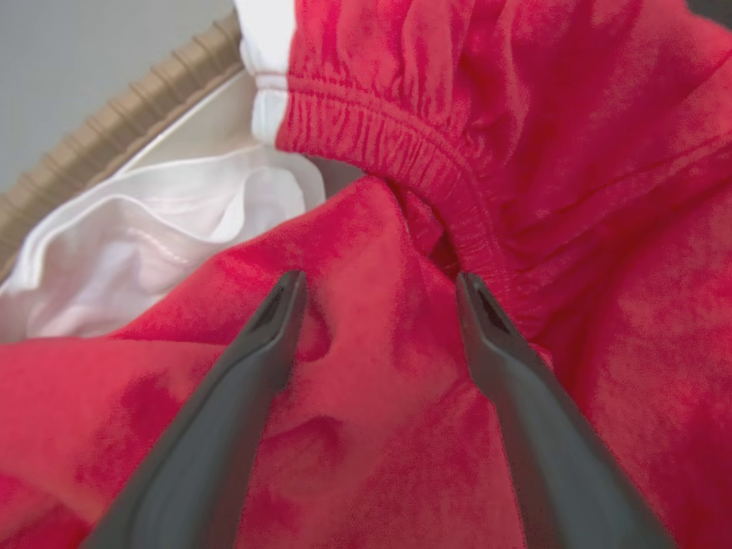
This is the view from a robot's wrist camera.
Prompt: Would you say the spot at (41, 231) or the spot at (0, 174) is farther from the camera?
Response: The spot at (0, 174)

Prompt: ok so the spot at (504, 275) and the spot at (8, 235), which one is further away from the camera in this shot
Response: The spot at (504, 275)

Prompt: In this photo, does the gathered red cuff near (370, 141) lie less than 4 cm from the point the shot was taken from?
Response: Nope

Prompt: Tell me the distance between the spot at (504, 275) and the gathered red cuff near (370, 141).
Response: 7.7 cm

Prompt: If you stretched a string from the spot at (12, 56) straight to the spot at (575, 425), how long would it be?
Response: 38.2 cm

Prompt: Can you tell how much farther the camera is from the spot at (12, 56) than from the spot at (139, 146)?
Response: 15.0 cm

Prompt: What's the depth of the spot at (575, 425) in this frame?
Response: 6.4 cm

